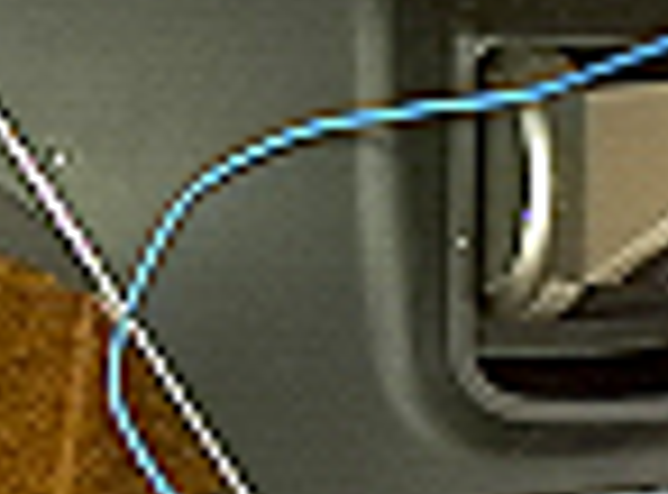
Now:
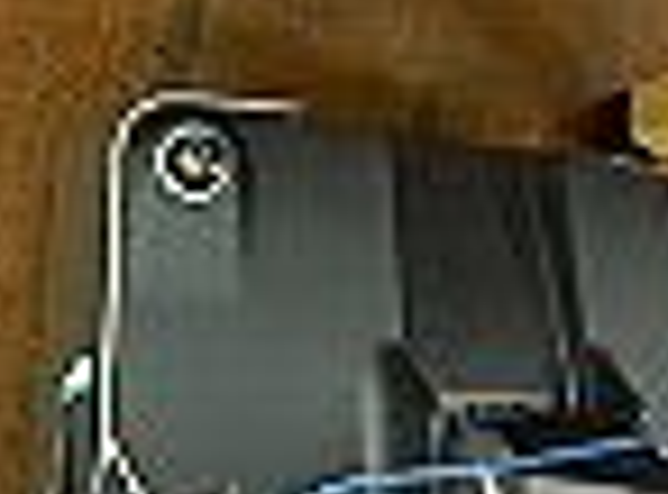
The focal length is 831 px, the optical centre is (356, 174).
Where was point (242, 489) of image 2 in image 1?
[165, 135]
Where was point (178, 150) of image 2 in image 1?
out of view
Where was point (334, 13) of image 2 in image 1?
out of view
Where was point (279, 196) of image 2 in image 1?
out of view
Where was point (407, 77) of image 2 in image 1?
out of view
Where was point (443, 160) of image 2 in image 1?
out of view
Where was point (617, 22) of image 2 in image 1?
out of view
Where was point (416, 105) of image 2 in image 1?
out of view
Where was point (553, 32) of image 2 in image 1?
out of view
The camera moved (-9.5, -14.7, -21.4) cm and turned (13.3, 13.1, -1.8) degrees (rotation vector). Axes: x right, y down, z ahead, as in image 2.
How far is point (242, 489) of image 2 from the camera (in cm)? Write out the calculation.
Same point in image 1: (165, 135)
Lens distortion: small
With the camera's turn undone = (165, 135) rotated by (-13.3, -13.1, 1.8) degrees = (-58, 326)
Shift in x = -58 - 242 = -300 px
Pixels from centre = -58 - 356 = -414 px
Depth = (focal length * move right - pixels from centre * move ahead) / shift = (831 * (-9.5) - (-414) * (-21.4)) / (-300) = (-7894.5 - 8859.6) / (-300) = -16754.1 / (-300) = 55.8 cm
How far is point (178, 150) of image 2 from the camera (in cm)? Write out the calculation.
Same point in image 1: out of view, so can't triangulate
Depth by eye ≈ 59.7 cm
